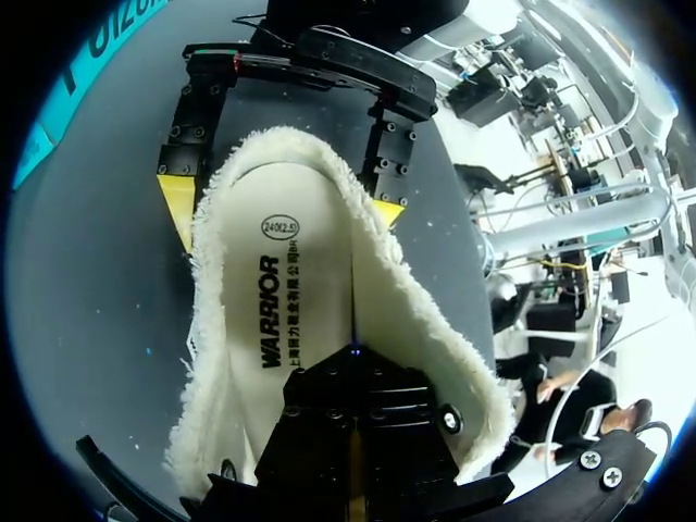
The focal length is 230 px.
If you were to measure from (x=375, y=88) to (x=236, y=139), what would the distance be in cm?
9.2

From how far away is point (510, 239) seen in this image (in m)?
0.868

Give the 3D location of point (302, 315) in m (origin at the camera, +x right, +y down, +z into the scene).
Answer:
(-0.023, 0.022, 0.101)

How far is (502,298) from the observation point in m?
0.921

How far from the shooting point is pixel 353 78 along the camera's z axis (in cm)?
8.1

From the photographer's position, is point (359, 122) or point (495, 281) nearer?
point (359, 122)

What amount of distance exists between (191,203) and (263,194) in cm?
3.3

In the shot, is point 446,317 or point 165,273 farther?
point 446,317

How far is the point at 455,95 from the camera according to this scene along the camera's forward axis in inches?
55.98

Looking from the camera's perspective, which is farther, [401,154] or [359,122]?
[359,122]

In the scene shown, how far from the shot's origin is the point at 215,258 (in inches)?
3.09

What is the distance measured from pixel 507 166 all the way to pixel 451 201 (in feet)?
8.991

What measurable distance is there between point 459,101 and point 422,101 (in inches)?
81.18

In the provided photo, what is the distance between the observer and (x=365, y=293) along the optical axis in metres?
0.101

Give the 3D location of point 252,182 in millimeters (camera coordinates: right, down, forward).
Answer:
(-46, -38, 92)

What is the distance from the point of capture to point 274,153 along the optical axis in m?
0.092

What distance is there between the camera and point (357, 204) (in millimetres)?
97

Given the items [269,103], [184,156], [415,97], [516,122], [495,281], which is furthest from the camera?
[516,122]

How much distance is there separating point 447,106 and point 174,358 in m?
2.361

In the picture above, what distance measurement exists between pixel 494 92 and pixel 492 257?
1422 mm

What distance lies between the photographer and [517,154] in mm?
2305

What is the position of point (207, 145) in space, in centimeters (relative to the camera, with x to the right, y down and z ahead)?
(-6.1, -5.1, 7.1)

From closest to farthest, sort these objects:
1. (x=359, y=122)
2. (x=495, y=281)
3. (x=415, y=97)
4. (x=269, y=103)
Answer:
(x=415, y=97) < (x=269, y=103) < (x=359, y=122) < (x=495, y=281)
